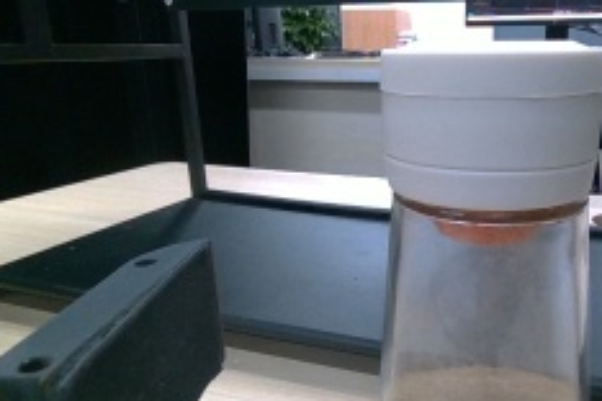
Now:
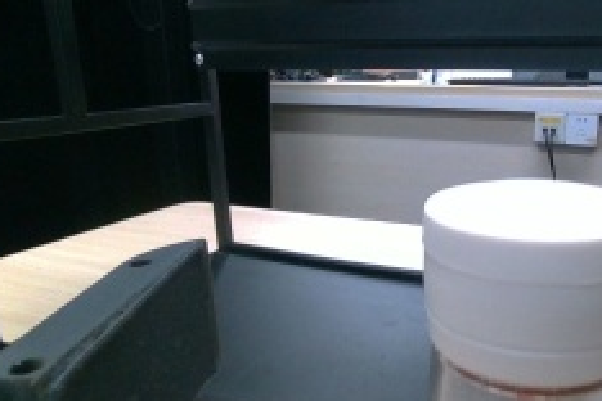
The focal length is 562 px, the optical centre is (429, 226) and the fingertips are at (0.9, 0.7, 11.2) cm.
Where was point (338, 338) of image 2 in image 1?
[311, 264]
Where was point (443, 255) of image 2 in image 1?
[400, 83]
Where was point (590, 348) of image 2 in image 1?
[545, 168]
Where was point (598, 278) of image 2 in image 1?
[552, 94]
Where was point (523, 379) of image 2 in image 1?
[480, 203]
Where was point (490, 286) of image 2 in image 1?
[445, 105]
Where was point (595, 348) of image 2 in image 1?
[550, 168]
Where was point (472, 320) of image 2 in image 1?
[428, 145]
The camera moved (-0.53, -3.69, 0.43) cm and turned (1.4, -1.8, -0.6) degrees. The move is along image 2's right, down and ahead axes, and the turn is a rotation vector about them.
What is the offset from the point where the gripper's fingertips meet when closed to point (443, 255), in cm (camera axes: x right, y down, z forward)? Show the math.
Same point in image 1: (400, 83)
Lens distortion: small
With the camera's turn undone = (400, 83) rotated by (-1.4, 1.8, 0.6) degrees = (419, 97)
Parallax in y = 97 - 255 = -158 px
Pixels from centre = 97 - 226 = -129 px
Depth = (focal length * move down - pixels from centre * move ahead) / parallax = (562 * (-3.69) - (-129) * 0.43) / (-158) = (-2073.78 - (-55.47)) / (-158) = -2018.31 / (-158) = 12.8 cm
Right of the camera = (x - centre x) * depth / focal length = (443 - 429) * 12.8 / 562 = 0.3 cm
Down from the camera = (y - centre y) * depth / focal length = (255 - 226) * 12.8 / 562 = 0.7 cm
From the fingertips = (right, down, depth) - fingertips = (0.3, 0.7, 12.8) - (0.9, 0.7, 11.2) = (-0.6, 0.0, 1.6) cm
Would the fingertips close on that exact spot? maybe
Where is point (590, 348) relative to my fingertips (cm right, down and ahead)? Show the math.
Same point in image 1: (545, 168)
Lens distortion: small
With the camera's turn undone = (545, 168) rotated by (-1.4, 1.8, 0.6) degrees = (564, 183)
Parallax in y = 183 - 348 = -165 px
Pixels from centre = 183 - 226 = -43 px
Depth = (focal length * move down - pixels from centre * move ahead) / parallax = (562 * (-3.69) - (-43) * 0.43) / (-165) = (-2073.78 - (-18.49)) / (-165) = -2055.29 / (-165) = 12.5 cm
Right of the camera = (x - centre x) * depth / focal length = (590 - 429) * 12.5 / 562 = 3.6 cm
Down from the camera = (y - centre y) * depth / focal length = (348 - 226) * 12.5 / 562 = 2.7 cm
From the fingertips = (right, down, depth) - fingertips = (3.6, 2.7, 12.5) - (0.9, 0.7, 11.2) = (2.7, 2.0, 1.3) cm
Would the fingertips close on that exact spot? no
